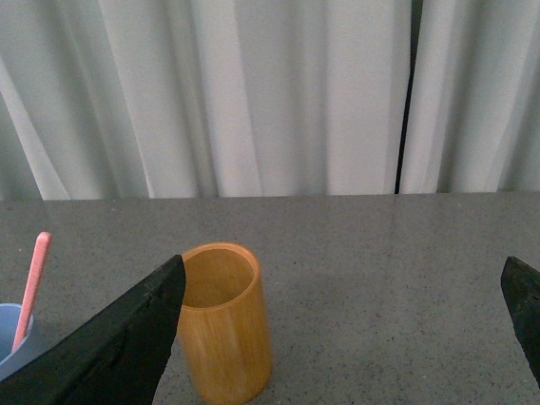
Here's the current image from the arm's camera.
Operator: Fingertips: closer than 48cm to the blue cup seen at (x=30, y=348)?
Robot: yes
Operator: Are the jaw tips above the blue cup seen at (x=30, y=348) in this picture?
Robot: yes
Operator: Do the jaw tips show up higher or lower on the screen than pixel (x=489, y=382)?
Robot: higher
